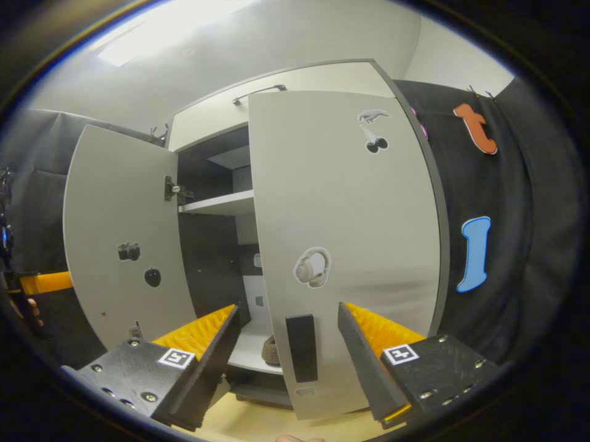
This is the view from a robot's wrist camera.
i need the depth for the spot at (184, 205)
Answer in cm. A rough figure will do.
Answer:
41cm
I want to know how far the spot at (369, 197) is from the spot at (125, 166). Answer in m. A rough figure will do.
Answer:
0.42m
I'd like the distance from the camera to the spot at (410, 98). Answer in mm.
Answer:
532mm
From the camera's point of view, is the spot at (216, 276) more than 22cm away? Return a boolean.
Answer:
true
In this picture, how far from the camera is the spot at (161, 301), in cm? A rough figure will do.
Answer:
30cm
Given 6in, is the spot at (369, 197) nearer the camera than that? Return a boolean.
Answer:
false
